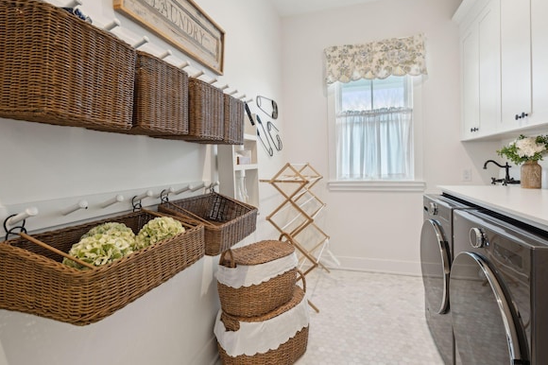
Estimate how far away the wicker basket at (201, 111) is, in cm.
114.4
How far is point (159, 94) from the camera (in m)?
0.891
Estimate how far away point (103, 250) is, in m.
0.687
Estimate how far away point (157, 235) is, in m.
0.899
